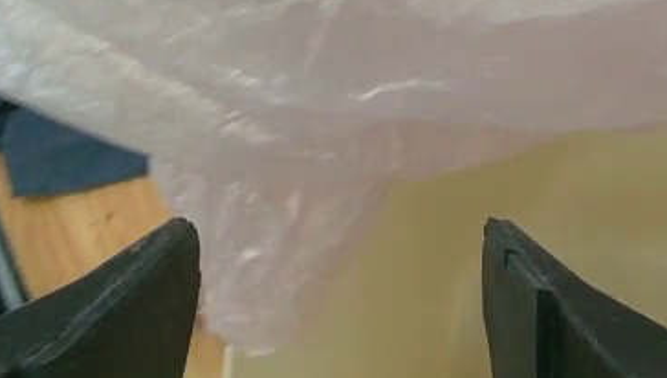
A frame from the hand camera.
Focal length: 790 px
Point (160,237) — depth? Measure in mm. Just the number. 133
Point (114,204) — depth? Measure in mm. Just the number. 665
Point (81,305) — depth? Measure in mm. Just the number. 101
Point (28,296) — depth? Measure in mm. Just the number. 659
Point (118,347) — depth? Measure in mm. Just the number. 103
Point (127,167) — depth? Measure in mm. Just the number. 670
